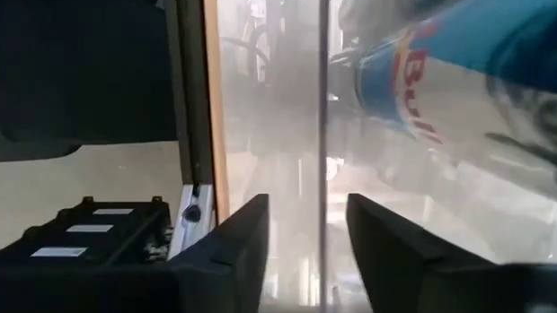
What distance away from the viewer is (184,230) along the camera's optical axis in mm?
181

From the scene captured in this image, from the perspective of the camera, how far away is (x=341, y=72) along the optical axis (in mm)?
188

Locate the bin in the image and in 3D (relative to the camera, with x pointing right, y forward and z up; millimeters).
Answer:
(323, 128), at (31, 199, 19)

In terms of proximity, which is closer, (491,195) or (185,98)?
(185,98)

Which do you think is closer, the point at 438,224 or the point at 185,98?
the point at 185,98

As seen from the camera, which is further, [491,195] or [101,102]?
[101,102]

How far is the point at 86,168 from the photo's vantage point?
92.8 centimetres

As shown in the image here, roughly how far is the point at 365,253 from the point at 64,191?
1.121 meters

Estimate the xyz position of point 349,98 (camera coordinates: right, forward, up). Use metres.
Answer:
(0.047, 0.193, 0.039)

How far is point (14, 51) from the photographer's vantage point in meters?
0.295

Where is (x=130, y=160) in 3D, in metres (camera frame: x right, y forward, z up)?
(-0.457, 0.915, -0.011)

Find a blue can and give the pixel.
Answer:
[423, 83]

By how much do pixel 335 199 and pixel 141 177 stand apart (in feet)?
2.800

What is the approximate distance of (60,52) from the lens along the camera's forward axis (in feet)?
1.019

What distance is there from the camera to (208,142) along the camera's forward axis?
18.1cm

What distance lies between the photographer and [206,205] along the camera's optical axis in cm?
18.5

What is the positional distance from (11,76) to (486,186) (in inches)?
17.44

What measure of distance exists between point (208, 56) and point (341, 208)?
137 millimetres

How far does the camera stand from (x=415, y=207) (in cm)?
20.9
